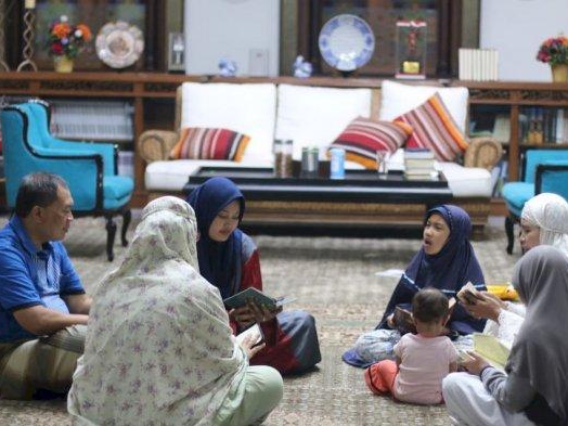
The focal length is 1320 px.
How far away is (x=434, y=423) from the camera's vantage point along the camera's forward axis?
4.51 m

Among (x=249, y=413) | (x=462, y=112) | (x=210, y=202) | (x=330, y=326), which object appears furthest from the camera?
(x=462, y=112)

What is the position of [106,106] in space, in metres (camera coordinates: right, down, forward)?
(-1.39, -0.83, 10.32)

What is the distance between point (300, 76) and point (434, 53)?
128 centimetres

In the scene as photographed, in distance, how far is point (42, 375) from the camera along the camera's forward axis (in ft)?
15.2

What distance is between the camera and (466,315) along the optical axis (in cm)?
524

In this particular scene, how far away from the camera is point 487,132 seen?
9.98 metres

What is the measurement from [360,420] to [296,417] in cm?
22

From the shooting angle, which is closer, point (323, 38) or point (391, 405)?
point (391, 405)

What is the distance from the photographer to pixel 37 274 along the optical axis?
4.64m

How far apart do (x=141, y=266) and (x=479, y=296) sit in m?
1.34

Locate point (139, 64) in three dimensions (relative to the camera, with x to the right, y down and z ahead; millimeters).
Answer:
(-1178, -1209, 10728)

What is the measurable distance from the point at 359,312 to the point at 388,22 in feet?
15.4

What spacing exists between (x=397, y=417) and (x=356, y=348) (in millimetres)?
772

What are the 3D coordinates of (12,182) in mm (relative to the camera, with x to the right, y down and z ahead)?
(-1687, -189, 8192)

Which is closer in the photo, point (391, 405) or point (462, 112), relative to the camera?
point (391, 405)

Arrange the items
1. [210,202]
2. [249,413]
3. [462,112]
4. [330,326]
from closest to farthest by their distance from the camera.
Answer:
[249,413], [210,202], [330,326], [462,112]

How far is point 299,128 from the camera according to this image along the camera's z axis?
9.58 metres

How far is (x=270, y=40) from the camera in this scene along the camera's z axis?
10.6 meters

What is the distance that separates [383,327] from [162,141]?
435cm

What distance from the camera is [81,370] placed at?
3.84 meters

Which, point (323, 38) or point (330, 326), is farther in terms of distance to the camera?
point (323, 38)

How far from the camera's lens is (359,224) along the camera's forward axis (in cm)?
950
